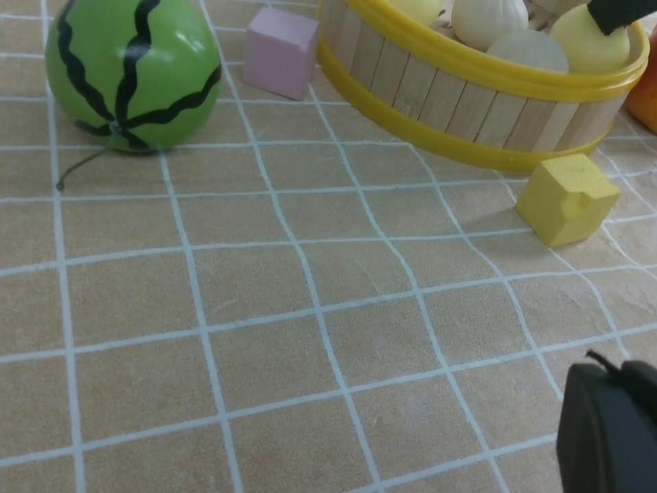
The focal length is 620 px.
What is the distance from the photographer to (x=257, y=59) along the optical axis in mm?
363

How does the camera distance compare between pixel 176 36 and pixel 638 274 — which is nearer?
pixel 176 36

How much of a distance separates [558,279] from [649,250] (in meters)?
0.075

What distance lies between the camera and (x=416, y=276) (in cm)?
29.6

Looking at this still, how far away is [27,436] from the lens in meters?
0.210

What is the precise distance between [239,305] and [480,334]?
110 mm

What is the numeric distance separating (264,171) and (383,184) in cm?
6.5

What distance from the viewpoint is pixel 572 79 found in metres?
0.336

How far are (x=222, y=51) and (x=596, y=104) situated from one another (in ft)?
0.750

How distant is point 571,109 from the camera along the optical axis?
350 mm

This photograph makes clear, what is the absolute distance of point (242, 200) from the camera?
1.003 feet

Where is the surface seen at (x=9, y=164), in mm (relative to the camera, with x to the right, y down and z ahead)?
(-141, -36, 287)

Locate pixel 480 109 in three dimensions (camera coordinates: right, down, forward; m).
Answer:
(0.086, -0.078, 0.345)

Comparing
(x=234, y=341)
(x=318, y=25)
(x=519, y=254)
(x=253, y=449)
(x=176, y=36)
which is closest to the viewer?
(x=253, y=449)

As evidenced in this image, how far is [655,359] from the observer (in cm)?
29.2

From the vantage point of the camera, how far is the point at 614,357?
0.942 ft

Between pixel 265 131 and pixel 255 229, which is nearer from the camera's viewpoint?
pixel 255 229

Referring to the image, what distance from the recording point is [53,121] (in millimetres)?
313

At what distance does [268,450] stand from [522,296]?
15.0 centimetres

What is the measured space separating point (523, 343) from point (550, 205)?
3.38 inches

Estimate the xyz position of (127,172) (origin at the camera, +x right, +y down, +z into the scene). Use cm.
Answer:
(-9.5, -3.5, 30.1)

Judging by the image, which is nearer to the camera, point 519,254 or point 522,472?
point 522,472

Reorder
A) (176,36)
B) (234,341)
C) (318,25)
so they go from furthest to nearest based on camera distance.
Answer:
1. (318,25)
2. (176,36)
3. (234,341)
